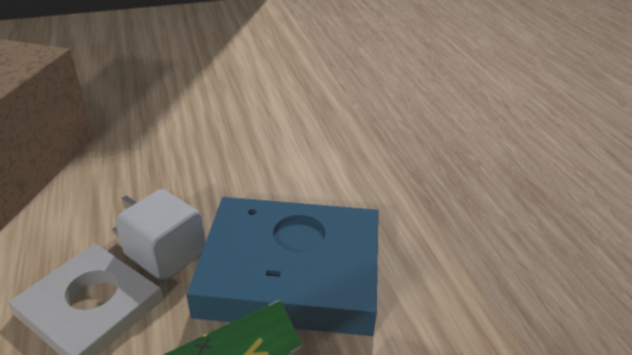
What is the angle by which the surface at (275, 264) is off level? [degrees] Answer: 0
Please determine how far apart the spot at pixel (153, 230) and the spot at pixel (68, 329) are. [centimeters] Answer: 7.0
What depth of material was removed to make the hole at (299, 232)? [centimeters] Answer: 0.5
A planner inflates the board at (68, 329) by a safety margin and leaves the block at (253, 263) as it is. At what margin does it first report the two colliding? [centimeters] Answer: 2.0
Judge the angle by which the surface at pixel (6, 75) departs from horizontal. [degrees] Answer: 0
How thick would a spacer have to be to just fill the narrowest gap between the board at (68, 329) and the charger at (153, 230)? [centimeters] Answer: 0.6
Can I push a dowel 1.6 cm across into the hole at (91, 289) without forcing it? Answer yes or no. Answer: Yes
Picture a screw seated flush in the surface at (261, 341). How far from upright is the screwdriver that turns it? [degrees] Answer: 28
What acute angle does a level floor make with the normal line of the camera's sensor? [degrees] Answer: 39
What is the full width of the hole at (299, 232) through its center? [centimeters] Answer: 3.4
